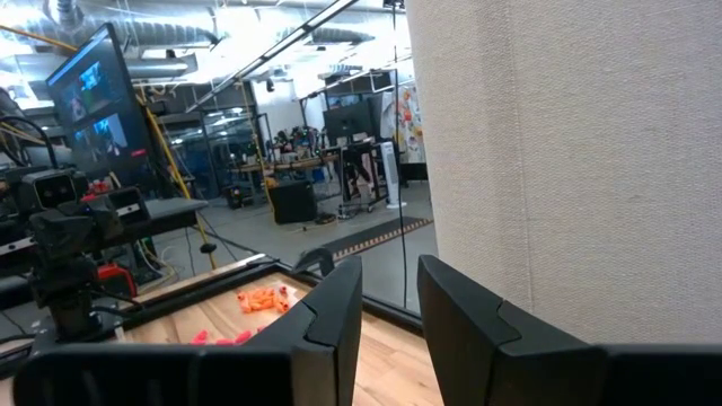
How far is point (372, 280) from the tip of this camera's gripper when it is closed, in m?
2.625

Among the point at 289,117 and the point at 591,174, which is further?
the point at 289,117

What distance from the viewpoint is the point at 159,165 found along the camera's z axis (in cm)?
107.9

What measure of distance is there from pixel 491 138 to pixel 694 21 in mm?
69

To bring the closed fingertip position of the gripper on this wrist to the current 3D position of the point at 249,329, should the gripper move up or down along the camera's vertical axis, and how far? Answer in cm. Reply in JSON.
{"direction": "down", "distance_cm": 17.6}

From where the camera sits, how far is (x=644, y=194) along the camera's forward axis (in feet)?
0.390

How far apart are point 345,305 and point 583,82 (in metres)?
0.108

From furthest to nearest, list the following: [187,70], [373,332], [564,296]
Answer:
[187,70] → [373,332] → [564,296]

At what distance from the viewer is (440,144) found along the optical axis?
0.193 m

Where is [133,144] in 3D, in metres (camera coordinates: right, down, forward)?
(-0.646, -0.173, 1.043)

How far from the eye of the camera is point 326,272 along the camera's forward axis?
0.749m

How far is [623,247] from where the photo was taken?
126 millimetres

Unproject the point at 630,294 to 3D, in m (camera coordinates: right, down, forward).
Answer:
(0.096, 0.032, 0.129)

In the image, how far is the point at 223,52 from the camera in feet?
14.230

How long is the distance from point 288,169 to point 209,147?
3.323ft

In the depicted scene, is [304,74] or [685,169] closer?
[685,169]

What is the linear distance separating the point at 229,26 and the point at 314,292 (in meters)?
4.916

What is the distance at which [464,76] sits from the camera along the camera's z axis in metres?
0.163

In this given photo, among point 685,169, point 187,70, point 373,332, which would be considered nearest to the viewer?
point 685,169

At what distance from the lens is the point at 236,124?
4.615 meters

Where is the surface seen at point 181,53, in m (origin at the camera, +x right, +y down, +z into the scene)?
(-2.130, -1.811, 4.352)

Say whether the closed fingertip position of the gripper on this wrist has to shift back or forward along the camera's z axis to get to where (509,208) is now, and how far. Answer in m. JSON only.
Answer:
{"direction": "forward", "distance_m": 0.046}

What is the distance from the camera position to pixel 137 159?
104.9 cm

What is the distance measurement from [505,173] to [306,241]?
3653 mm

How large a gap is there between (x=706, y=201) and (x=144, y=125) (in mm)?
1164

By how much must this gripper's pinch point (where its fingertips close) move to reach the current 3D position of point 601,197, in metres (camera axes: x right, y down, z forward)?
(0.073, -0.021, 0.016)
